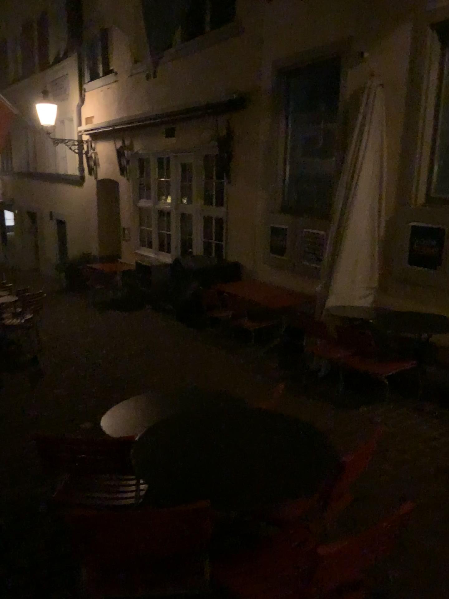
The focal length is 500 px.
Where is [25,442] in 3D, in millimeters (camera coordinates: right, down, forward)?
(-1430, 1079, 3611)

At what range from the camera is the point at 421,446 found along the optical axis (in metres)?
3.47

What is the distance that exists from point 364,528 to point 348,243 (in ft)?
9.68

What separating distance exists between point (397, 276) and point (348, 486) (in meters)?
3.30

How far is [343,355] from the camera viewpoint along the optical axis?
13.8ft

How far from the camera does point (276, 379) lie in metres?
4.91

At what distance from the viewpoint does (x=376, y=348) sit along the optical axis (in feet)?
15.2

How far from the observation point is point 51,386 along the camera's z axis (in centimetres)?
490

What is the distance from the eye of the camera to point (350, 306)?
5.00 meters

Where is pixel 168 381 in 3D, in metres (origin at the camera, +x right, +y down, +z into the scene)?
(-0.55, 0.88, 4.99)

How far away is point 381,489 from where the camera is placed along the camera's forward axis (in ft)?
9.92

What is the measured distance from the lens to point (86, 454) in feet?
6.87

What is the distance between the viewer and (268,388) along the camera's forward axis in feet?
15.3

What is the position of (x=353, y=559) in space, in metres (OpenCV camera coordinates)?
(0.38, 0.77, 1.45)
